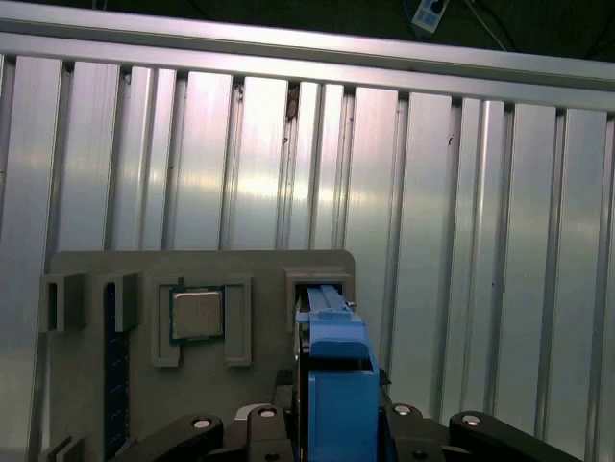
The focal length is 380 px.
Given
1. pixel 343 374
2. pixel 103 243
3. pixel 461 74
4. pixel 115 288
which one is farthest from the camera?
pixel 461 74

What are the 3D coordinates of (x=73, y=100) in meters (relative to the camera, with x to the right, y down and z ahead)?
(-0.164, -0.095, 0.267)

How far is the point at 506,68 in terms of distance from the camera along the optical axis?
27.8 centimetres

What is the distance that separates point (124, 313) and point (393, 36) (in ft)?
3.82

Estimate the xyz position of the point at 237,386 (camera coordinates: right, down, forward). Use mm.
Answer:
(-46, 103, 259)

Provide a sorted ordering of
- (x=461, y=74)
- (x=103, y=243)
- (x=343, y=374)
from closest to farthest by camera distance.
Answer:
(x=343, y=374) < (x=103, y=243) < (x=461, y=74)

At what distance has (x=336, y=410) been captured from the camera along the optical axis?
11.2 centimetres

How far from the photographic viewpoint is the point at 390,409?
0.373ft

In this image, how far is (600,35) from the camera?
1.19m

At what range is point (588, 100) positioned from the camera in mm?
281

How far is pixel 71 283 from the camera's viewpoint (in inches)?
9.55

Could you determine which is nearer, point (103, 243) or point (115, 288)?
point (115, 288)

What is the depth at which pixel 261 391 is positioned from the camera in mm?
260

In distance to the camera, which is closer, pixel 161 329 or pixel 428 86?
pixel 161 329

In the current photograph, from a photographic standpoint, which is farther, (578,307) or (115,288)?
(578,307)

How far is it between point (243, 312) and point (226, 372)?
44 millimetres

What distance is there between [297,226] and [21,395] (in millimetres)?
225

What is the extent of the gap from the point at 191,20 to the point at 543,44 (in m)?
1.30

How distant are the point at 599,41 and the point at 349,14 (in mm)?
800

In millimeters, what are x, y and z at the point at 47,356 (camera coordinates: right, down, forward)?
(-180, 84, 263)

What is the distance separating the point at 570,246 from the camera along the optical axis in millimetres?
282

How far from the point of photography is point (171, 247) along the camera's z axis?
0.27 m

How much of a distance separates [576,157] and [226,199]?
262mm
